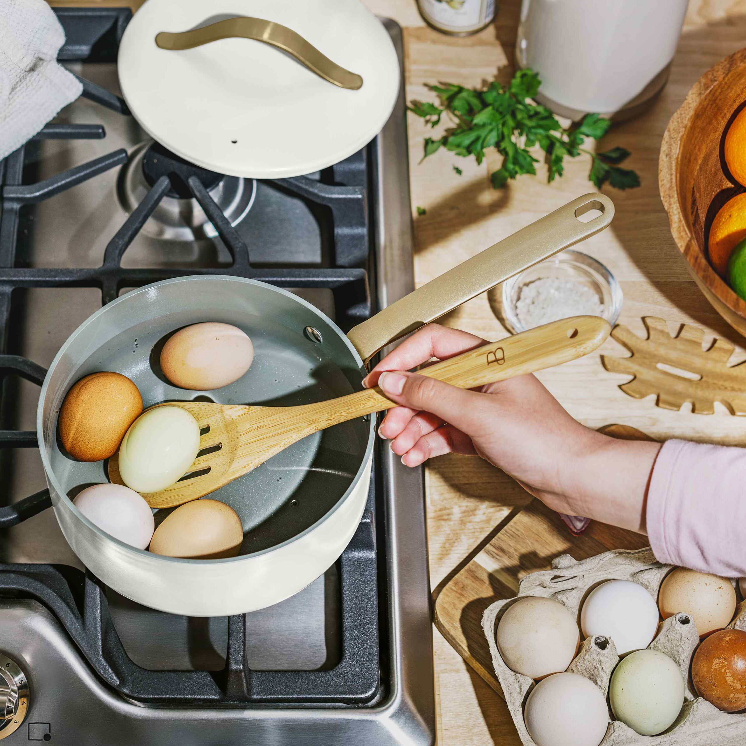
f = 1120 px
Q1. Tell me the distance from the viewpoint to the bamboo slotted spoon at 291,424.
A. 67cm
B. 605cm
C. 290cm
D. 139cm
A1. A

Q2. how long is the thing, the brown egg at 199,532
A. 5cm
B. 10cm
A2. A

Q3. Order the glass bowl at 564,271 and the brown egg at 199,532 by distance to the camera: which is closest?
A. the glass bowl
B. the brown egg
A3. B

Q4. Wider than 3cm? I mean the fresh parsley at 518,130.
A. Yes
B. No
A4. A

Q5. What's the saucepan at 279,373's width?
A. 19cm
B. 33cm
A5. A

